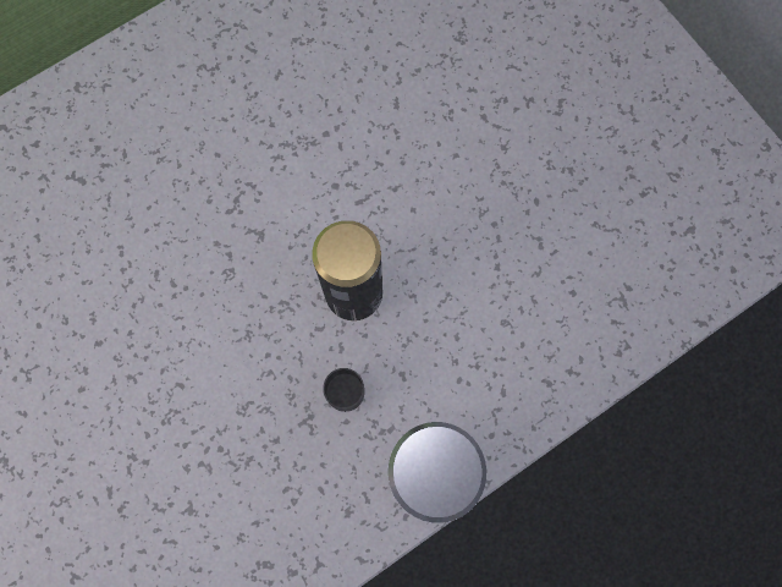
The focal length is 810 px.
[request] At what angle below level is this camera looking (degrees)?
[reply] 76°
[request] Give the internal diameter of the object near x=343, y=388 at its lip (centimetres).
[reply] 3.3cm
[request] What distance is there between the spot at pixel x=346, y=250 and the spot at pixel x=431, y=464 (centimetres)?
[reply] 17.3cm
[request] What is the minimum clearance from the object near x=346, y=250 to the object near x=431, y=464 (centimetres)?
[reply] 11.3cm
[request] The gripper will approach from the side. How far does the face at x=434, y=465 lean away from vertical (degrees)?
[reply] 90°
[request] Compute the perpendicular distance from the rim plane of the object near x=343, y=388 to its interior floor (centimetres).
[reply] 2.4cm
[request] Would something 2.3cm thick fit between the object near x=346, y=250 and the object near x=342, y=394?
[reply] Yes
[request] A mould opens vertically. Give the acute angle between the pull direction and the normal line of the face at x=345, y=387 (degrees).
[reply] 0°
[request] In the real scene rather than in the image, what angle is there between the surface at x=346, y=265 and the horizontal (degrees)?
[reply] 0°
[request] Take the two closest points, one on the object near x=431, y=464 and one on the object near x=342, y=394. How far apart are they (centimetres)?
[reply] 5.0cm
